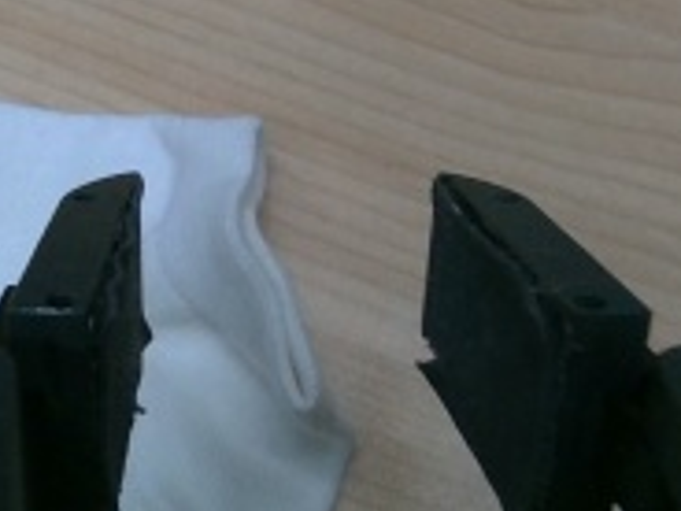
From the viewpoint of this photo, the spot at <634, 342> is 75 mm away.
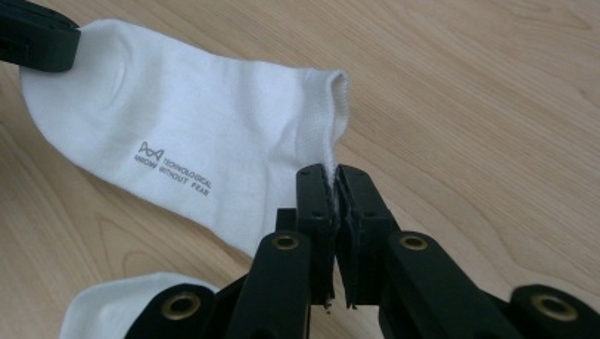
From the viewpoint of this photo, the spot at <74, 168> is 192 mm away.
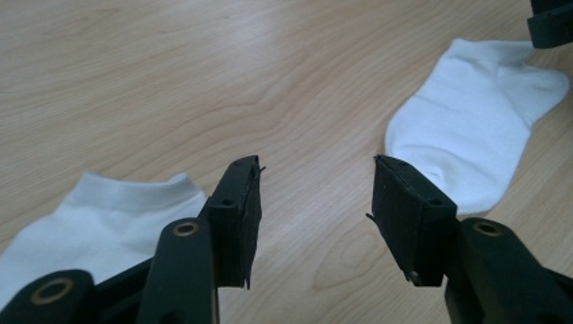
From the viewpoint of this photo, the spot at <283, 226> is 165 mm away.
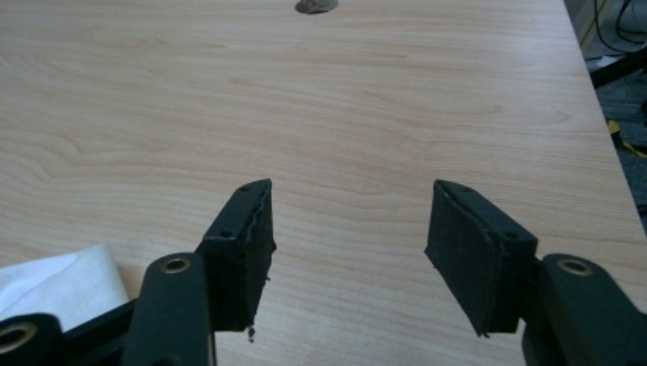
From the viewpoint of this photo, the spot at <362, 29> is 323 mm away.
